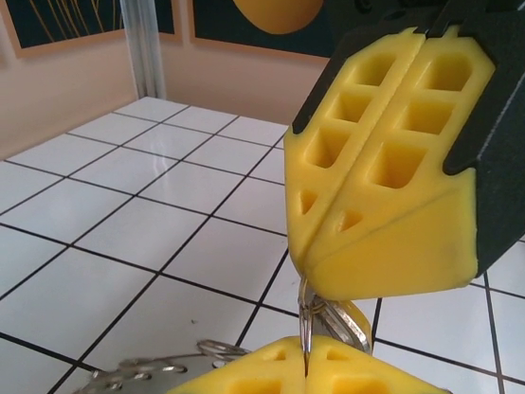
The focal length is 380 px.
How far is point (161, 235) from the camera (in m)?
0.391
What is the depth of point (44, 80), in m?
0.549
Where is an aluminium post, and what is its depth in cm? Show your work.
Pixel: (141, 36)
Edge pixels: (128, 46), (158, 41)
Size in the image = sqrt((158 - 128)^2 + (46 - 41)^2) = 30 px
Actual size ≈ 5.5 cm
Depth = focal length * actual size / size in the image = 380 * 5.5 / 30 = 69.7 cm
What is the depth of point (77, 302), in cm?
31.1
